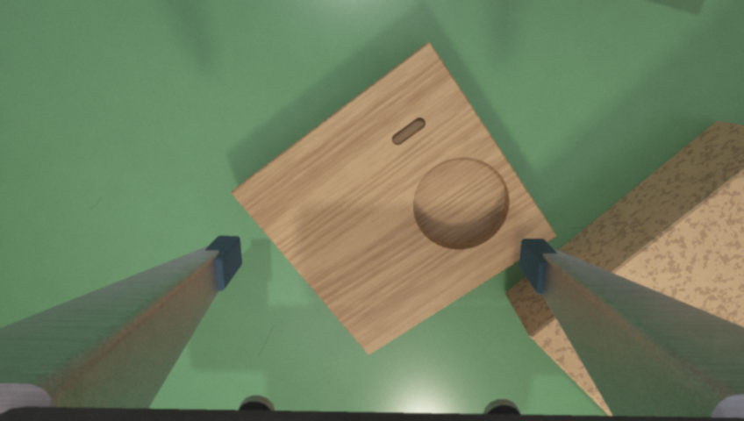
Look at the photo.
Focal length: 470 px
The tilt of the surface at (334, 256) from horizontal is 0 deg.
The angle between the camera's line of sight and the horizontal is 73 deg.
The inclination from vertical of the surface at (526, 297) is 0 deg.
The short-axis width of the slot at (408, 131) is 0.5 cm.
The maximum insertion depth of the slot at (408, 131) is 0.6 cm.
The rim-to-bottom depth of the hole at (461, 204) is 0.7 cm.
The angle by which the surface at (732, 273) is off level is 0 deg.
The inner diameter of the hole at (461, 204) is 4.0 cm.
